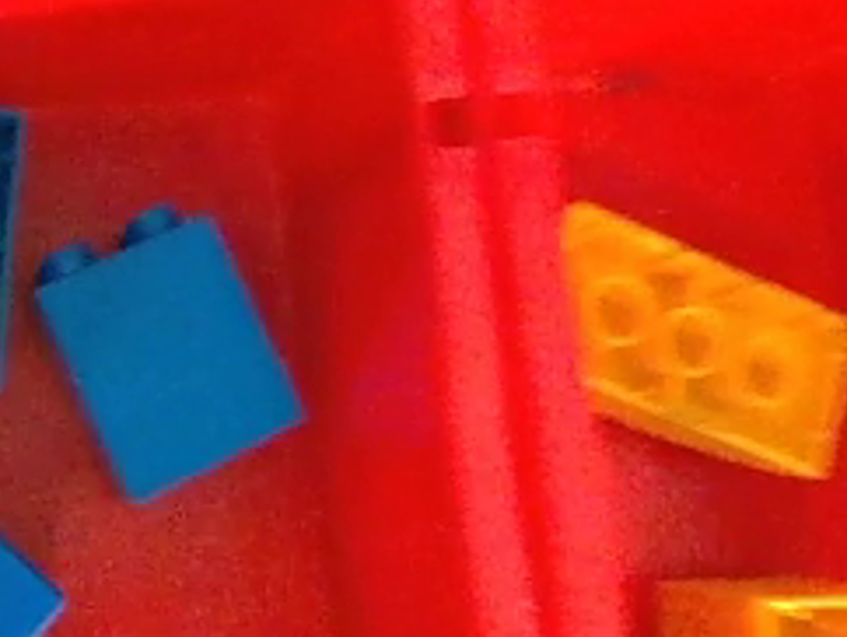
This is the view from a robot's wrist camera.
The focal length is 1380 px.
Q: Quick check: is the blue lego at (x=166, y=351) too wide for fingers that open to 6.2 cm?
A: no
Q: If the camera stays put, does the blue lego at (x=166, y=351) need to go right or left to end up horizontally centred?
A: right
